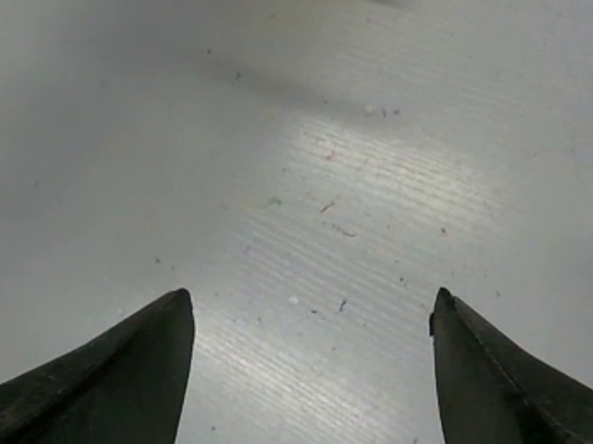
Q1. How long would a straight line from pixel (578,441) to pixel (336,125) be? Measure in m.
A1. 0.300 m

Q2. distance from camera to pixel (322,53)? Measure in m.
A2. 0.368 m

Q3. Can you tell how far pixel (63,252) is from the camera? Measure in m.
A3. 0.420 m

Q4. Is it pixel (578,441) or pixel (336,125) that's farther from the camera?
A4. pixel (336,125)

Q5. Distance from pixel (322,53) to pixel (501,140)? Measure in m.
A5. 0.111 m

